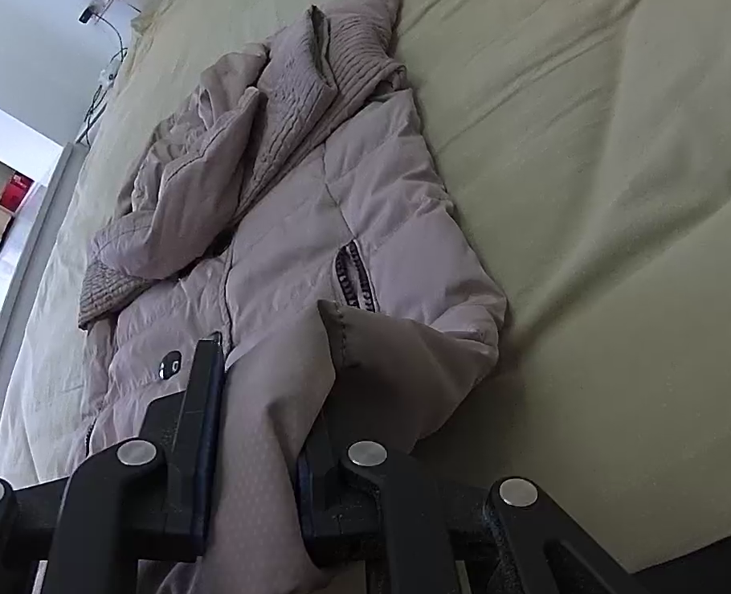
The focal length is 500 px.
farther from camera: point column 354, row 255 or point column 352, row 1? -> point column 352, row 1
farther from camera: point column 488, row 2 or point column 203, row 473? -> point column 488, row 2
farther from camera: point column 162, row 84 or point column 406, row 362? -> point column 162, row 84
